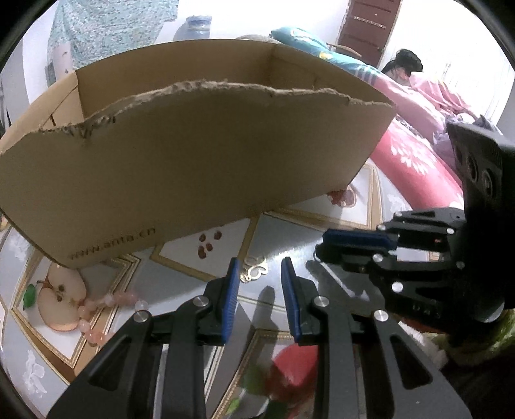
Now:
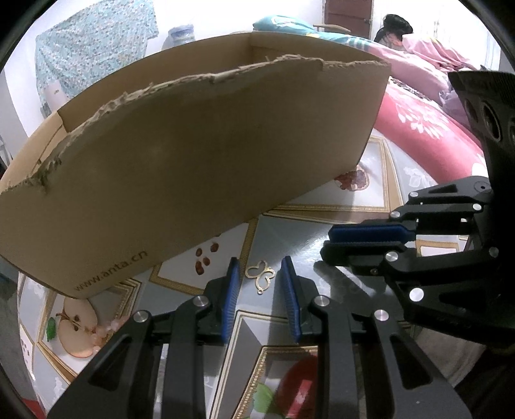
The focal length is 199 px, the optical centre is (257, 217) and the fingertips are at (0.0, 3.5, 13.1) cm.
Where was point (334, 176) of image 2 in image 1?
[327, 191]
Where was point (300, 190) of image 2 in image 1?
[298, 198]
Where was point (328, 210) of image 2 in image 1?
[319, 219]
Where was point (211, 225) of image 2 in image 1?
[218, 215]
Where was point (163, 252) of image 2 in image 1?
[169, 233]
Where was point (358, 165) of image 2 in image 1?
[349, 185]
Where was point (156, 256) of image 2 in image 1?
[162, 235]
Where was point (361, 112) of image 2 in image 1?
[364, 143]
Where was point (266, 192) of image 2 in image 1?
[273, 194]
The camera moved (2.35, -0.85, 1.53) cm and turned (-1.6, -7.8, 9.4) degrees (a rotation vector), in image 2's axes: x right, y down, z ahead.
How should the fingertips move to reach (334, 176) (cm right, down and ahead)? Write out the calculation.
Same point in image 1: (327, 191)
Lens distortion: small
Corrected for the turn = (327, 191) rotated by (1.6, 7.8, -9.4) degrees = (353, 170)
Parallax in x = 353 - 334 = 19 px
Pixels from centre = 353 - 257 = 96 px
Depth = (focal length * move right - pixels from centre * move ahead) / parallax = (199 * 2.35 - 96 * 1.53) / 19 = (467.65 - 146.88) / 19 = 320.77 / 19 = 16.9 cm
Right of the camera ~ 7.0 cm
Down from the camera ~ -3.7 cm
From the fingertips = (right, down, depth) - fingertips = (7.0, -3.7, 16.9) - (0.0, 3.5, 13.1) = (7.0, -7.2, 3.8) cm
Is that point where the fingertips would close? no
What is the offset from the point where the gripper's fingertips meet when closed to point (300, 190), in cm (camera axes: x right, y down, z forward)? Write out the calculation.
Same point in image 1: (298, 198)
Lens distortion: small
Corrected for the turn = (298, 198) rotated by (1.6, 7.8, -9.4) degrees = (323, 183)
Parallax in x = 323 - 300 = 23 px
Pixels from centre = 323 - 257 = 66 px
Depth = (focal length * move right - pixels from centre * move ahead) / parallax = (199 * 2.35 - 66 * 1.53) / 23 = (467.65 - 100.98) / 23 = 366.67 / 23 = 15.9 cm
Right of the camera = (x - centre x) * depth / focal length = (300 - 257) * 15.9 / 199 = 3.4 cm
Down from the camera = (y - centre y) * depth / focal length = (190 - 217) * 15.9 / 199 = -2.2 cm
From the fingertips = (right, down, depth) - fingertips = (3.4, -2.2, 15.9) - (0.0, 3.5, 13.1) = (3.4, -5.7, 2.8) cm
Is that point where the fingertips would close? no
